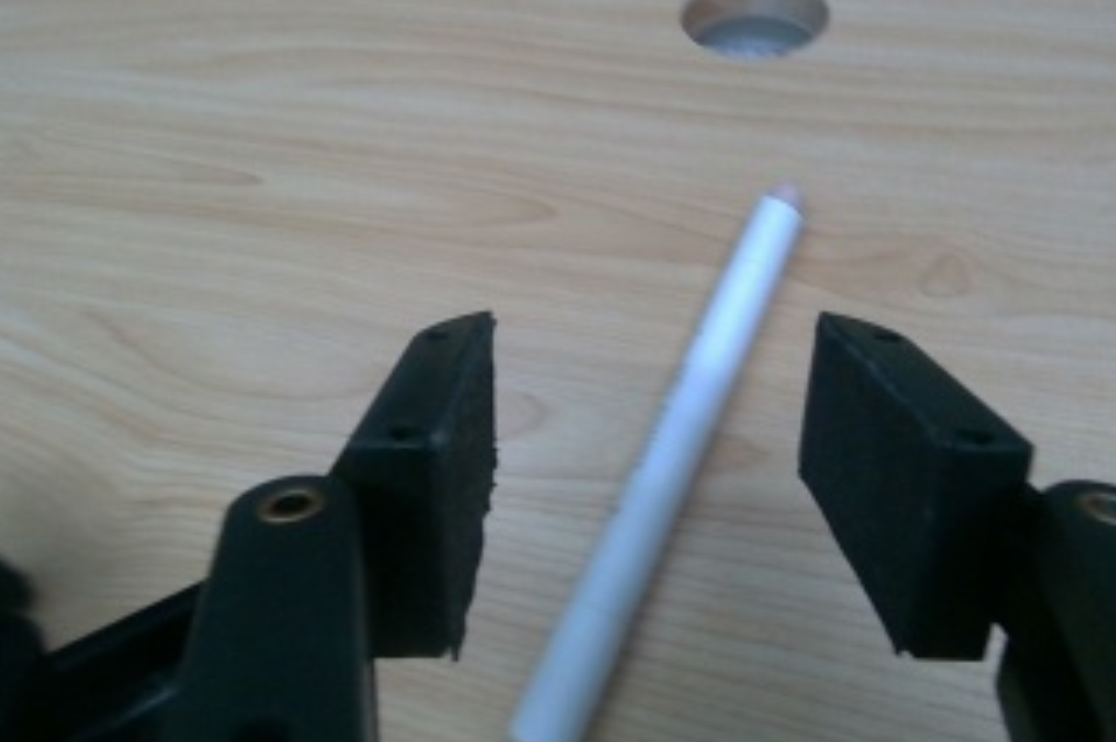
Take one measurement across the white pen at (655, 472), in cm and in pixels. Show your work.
True size ~ 1.2 cm
Endpoints: (637, 464), (688, 487)
Size in the image = sqrt((688 - 637)**2 + (487 - 464)**2) = 56 px
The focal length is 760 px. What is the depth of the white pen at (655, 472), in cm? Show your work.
Distance = focal length * true size / size in the image = 760 * 1.2 / 56 = 16.3 cm
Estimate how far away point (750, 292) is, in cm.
18.1
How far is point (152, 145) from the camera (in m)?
0.26
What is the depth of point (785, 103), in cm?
23.2
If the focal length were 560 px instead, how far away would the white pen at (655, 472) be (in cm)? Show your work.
Distance = focal length * true size / size in the image = 560 * 1.2 / 56 = 12.0 cm
